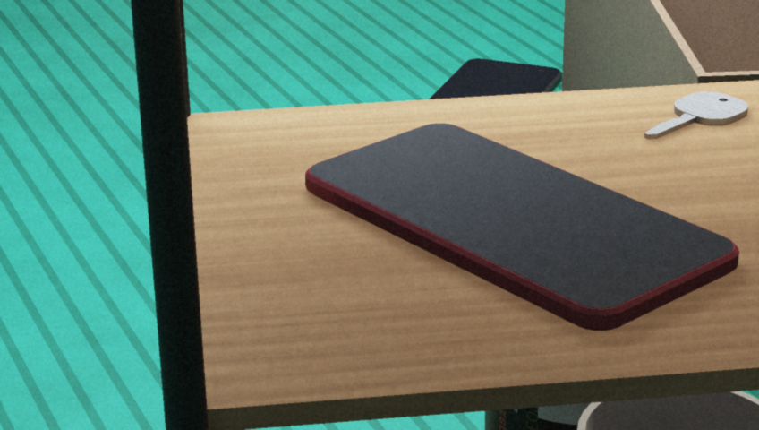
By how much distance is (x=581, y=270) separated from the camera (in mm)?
590

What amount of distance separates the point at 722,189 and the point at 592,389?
0.155 meters

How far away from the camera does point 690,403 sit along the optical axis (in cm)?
68.0

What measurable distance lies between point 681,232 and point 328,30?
827 mm

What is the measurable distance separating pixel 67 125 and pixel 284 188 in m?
0.597

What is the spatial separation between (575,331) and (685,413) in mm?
133

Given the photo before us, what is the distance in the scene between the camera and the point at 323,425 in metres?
0.876

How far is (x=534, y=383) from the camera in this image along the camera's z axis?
54.0cm

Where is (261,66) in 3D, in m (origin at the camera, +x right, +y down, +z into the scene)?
(-0.091, -0.115, 1.342)

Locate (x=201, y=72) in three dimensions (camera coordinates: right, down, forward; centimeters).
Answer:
(-13.7, -11.0, 133.3)

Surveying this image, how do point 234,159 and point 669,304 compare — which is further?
point 234,159

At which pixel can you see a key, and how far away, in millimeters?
(702,112), 730 millimeters

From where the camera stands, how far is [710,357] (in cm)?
55.3

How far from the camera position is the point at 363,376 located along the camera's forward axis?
54.5 centimetres

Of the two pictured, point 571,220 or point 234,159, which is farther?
point 234,159

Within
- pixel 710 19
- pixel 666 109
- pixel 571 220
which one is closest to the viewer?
pixel 571 220

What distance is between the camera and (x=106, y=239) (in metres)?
1.072

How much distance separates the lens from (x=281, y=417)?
53.4 centimetres
